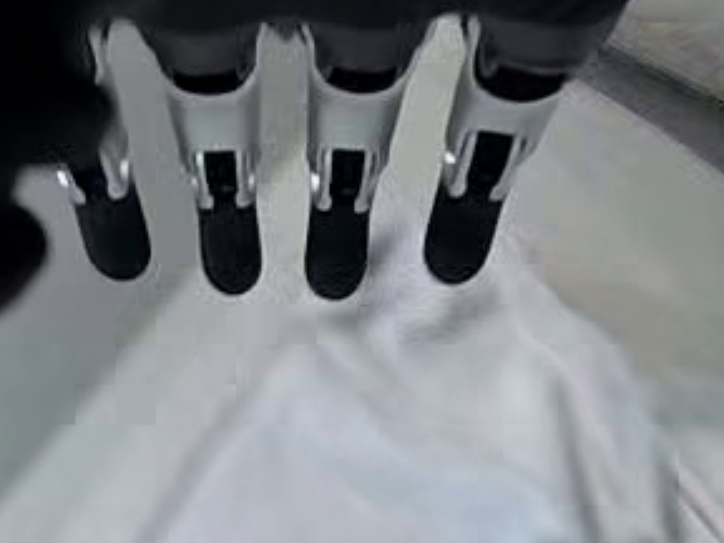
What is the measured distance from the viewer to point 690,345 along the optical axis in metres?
0.467

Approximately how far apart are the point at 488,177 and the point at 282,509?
16.9 cm

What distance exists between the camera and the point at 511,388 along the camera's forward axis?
0.284 meters

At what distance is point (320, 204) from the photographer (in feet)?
0.580

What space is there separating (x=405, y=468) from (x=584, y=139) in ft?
0.970

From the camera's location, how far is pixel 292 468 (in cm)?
29.4

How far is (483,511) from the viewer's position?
25.2 cm

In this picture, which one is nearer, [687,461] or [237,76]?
[237,76]

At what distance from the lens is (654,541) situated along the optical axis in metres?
0.226

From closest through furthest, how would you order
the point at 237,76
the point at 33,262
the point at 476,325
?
the point at 33,262
the point at 237,76
the point at 476,325

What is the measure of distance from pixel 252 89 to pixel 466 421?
16.5 centimetres

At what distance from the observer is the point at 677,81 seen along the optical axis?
514mm

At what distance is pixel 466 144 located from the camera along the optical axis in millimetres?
154

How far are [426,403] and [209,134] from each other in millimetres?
166

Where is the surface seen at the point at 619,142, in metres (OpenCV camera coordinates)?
(0.149, -0.072, 0.506)

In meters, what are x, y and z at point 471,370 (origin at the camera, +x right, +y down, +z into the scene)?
(0.041, 0.037, 0.300)

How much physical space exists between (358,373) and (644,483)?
0.119m

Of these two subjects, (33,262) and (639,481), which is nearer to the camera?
(33,262)

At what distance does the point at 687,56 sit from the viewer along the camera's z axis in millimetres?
453

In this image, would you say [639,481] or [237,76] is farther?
[639,481]

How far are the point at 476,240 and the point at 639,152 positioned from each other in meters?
0.363

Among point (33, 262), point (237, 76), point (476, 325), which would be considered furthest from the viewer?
point (476, 325)

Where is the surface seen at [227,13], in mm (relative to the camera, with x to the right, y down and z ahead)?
(-13, -24, 81)
